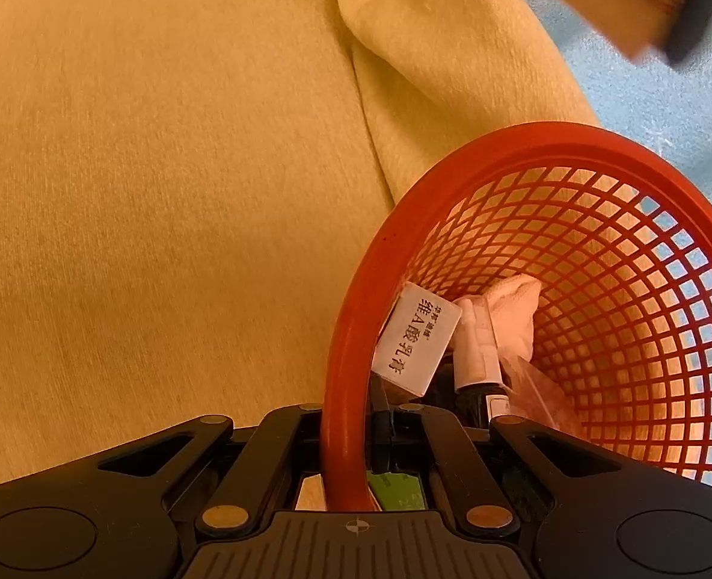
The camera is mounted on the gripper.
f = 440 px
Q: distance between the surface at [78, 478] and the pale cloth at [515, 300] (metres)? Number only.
0.177

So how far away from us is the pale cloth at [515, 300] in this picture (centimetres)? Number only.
18.9

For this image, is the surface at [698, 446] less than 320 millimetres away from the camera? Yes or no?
yes

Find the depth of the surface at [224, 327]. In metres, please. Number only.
0.257

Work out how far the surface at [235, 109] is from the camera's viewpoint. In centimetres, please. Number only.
28.4

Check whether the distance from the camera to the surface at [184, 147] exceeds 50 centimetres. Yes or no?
no

